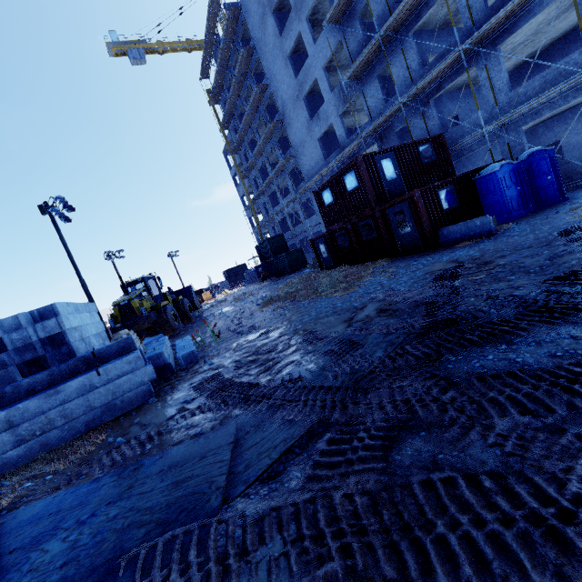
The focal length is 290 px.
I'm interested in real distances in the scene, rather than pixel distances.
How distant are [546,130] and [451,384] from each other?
84.3ft

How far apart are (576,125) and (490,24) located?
36.6ft

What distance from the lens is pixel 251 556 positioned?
2.10 m

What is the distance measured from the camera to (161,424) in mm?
5246

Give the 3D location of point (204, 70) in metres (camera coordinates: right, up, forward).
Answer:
(-12.94, 32.85, 43.34)

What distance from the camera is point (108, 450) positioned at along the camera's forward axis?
16.3ft

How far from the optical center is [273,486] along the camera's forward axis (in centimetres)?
284

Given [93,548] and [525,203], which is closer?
[93,548]

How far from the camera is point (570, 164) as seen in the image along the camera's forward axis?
44.2ft

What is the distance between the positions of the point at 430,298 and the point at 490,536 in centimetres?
500

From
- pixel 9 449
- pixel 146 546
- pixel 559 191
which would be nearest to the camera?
pixel 146 546

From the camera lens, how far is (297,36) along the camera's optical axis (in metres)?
25.7

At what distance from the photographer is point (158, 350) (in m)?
8.58

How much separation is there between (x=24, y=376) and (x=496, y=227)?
589 inches

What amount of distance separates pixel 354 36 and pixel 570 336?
2549 centimetres

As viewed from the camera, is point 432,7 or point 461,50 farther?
point 432,7

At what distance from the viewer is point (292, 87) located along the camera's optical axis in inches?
1137

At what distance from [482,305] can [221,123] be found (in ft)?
155

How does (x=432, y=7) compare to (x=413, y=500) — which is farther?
(x=432, y=7)

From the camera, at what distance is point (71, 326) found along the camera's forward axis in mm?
7789

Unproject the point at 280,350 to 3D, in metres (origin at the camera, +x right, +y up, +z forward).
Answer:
(-0.25, -1.42, 6.96)

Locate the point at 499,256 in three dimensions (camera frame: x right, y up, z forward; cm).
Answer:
(550, 90, 767)

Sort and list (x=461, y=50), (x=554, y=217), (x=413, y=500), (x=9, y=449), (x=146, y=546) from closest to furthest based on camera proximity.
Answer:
1. (x=413, y=500)
2. (x=146, y=546)
3. (x=9, y=449)
4. (x=554, y=217)
5. (x=461, y=50)
